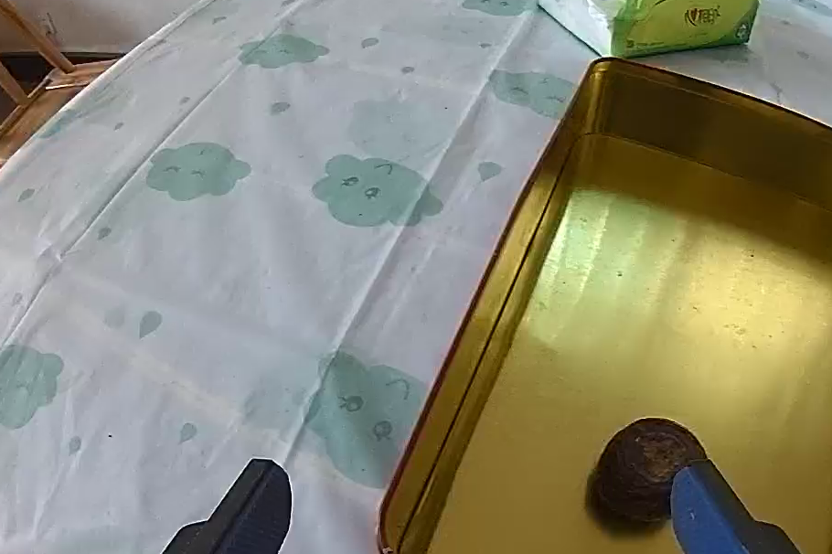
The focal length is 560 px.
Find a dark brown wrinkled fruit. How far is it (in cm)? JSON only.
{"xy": [629, 487], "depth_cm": 16.0}
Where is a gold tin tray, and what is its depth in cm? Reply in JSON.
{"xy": [710, 261], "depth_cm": 23.9}
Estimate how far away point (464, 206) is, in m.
0.254
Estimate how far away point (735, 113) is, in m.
0.239
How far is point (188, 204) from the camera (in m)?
0.258
